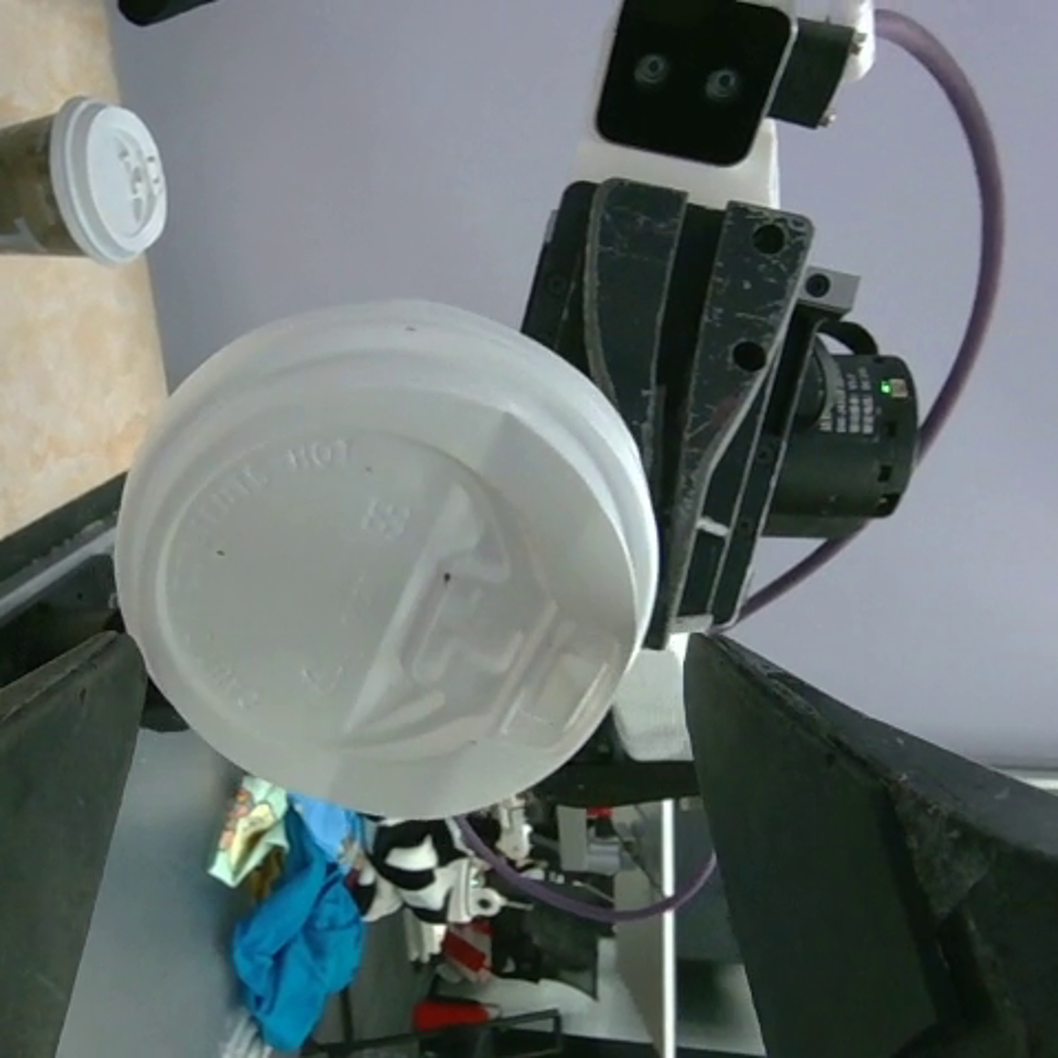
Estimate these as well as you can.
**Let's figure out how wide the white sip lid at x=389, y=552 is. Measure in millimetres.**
Around 80 millimetres.

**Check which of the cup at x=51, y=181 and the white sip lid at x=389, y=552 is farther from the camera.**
The cup.

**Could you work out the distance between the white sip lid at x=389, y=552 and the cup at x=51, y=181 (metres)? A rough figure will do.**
Around 0.45 metres.

